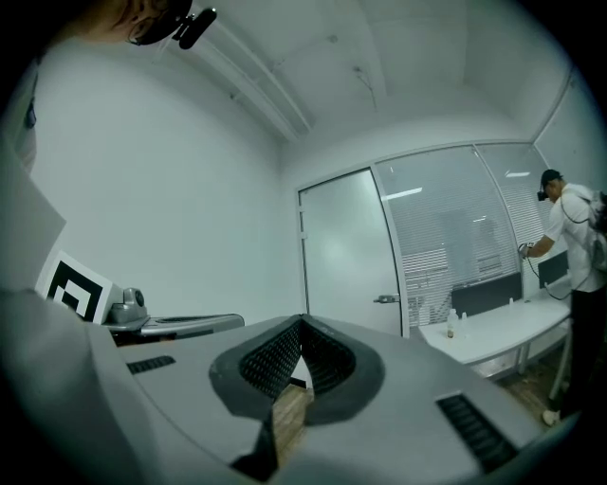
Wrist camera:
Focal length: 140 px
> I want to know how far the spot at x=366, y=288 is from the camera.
1181 millimetres
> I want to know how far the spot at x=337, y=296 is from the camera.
1290 millimetres
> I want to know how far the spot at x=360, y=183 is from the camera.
1355 millimetres
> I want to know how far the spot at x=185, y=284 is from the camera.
738 millimetres
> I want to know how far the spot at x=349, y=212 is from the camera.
1372 millimetres
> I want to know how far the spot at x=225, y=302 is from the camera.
945 millimetres
